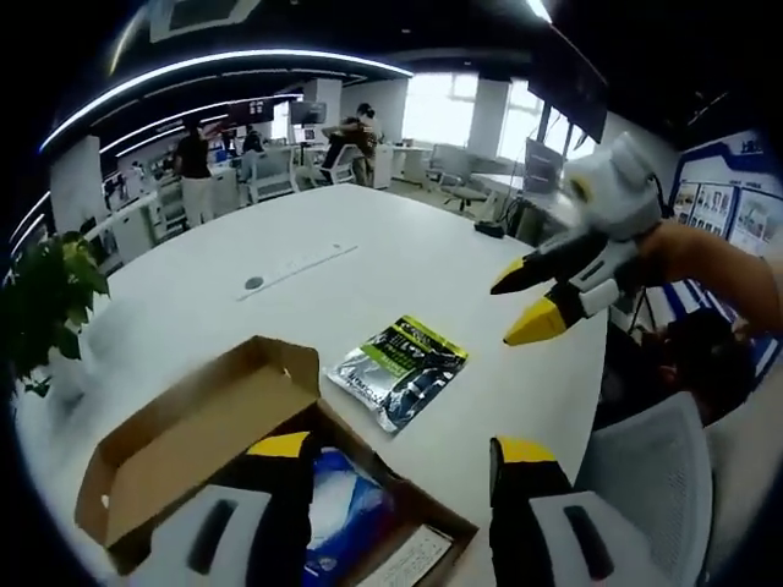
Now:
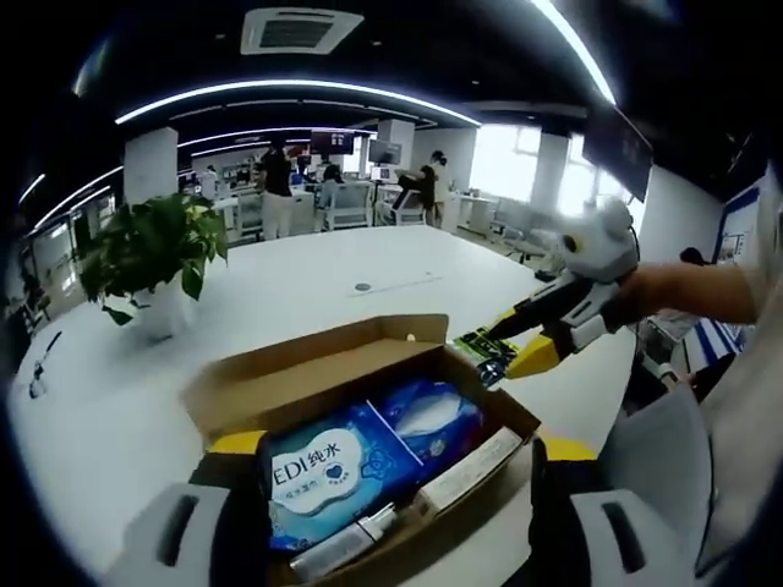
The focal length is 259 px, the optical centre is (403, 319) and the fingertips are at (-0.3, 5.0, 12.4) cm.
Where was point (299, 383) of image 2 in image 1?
[176, 462]
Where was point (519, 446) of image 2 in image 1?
[447, 553]
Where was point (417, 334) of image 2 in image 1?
[291, 371]
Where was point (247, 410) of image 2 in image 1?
[137, 509]
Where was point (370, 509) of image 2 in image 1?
out of view
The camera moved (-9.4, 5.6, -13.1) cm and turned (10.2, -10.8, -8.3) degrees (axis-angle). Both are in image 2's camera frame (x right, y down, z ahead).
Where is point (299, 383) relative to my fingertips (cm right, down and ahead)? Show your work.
Match in image 1: (176, 462)
Lens distortion: too large to triangulate
Estimated depth ~ 27.4 cm
Right of the camera ~ -12.0 cm
Down from the camera ~ 7.4 cm
From the fingertips = (right, down, depth) - fingertips = (-12.0, 7.4, 27.4) - (-0.3, 5.0, 12.4) = (-11.7, 2.4, 15.0) cm
Between the fingers? no
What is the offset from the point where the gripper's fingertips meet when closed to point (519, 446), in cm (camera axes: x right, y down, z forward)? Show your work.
Match in image 1: (447, 553)
Lens distortion: too large to triangulate
Estimated depth ~ 22.3 cm
Right of the camera ~ 11.9 cm
Down from the camera ~ 13.1 cm
From the fingertips = (right, down, depth) - fingertips = (11.9, 13.1, 22.3) - (-0.3, 5.0, 12.4) = (12.2, 8.1, 9.9) cm
Between the fingers? no
